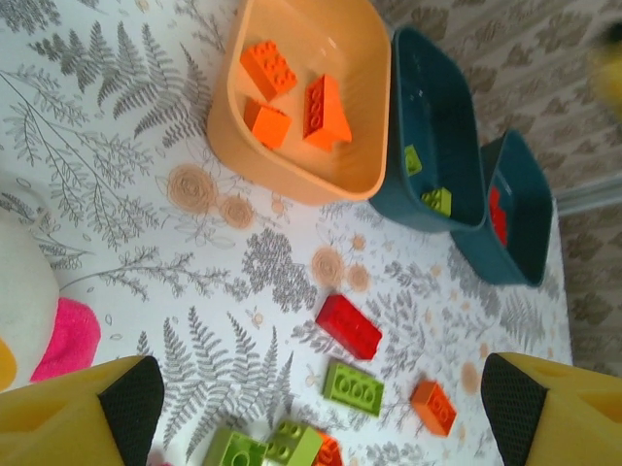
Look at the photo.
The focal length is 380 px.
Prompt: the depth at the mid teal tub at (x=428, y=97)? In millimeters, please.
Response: 546

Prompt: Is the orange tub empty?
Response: No, it has orange bricks inside

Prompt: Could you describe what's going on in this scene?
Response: Toy building bricks in red, green and orange lie on a pale surface printed with ferns and other plants. An orange tub and two dark teal tubs stand near the top, each with some bricks inside. Parts of a yellow and black gripper reach in from the bottom corners.

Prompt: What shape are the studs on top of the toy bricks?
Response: Round, like short cylinders

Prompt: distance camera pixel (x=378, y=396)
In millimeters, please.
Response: 358

